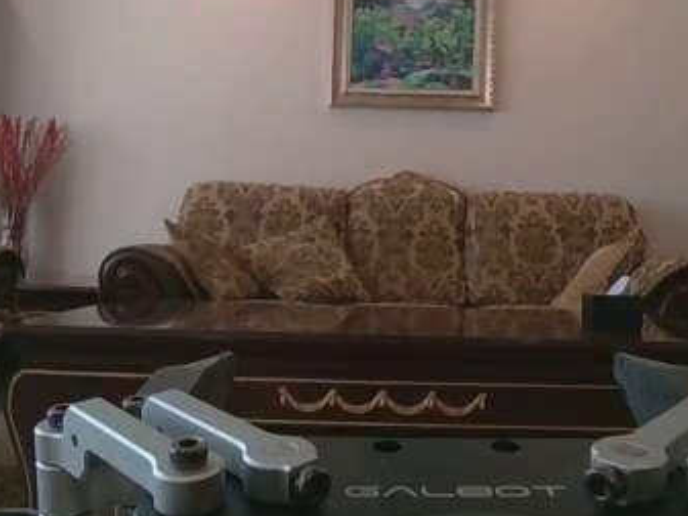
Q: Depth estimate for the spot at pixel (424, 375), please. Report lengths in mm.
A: 1804 mm
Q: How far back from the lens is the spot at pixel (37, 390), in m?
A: 1.864 m
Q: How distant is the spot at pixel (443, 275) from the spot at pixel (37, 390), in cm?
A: 204.9 cm
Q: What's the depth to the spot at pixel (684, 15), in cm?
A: 379.8 cm
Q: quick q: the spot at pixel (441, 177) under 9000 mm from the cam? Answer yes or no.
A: yes
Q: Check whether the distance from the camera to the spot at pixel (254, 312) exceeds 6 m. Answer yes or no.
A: no
